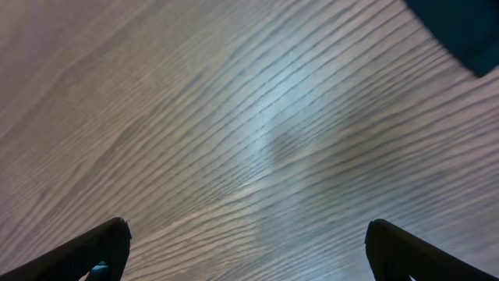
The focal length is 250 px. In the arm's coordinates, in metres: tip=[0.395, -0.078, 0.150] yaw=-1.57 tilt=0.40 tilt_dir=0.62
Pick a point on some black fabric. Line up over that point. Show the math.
Black fabric: pixel (461, 20)
Where the gripper would land: (286, 159)
Offset right in the image ≈ 0.133 m
Offset up in the image ≈ 0.115 m
Image right, in the arm's axes = (cos(yaw), sin(yaw)) = (cos(-1.57), sin(-1.57)) = (0.001, -1.000)
Image up, in the arm's axes = (-sin(yaw), cos(yaw)) = (1.000, 0.001)
Move = offset right · image right + offset up · image up = 0.133 · (0.001, -1.000) + 0.115 · (1.000, 0.001) = (0.115, -0.133) m
New position = tip + move = (0.395, -0.078) + (0.115, -0.133) = (0.510, -0.211) m
Distance to move = √(0.115² + (-0.133)²) = 0.176 m
Lined up already (within 0.02 m)? 0.176 ≥ 0.02, so no
